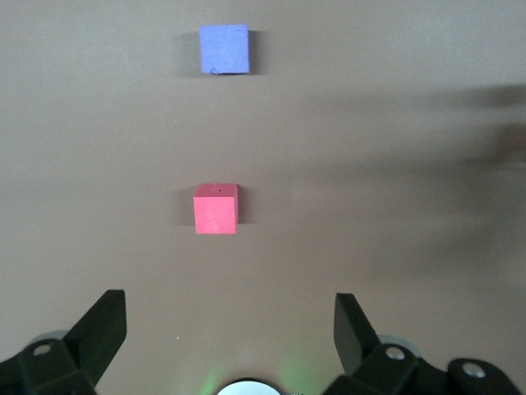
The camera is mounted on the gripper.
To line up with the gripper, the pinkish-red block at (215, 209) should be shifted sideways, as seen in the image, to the right.
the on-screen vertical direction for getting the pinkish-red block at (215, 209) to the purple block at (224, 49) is up
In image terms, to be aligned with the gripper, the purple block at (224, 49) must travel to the right.
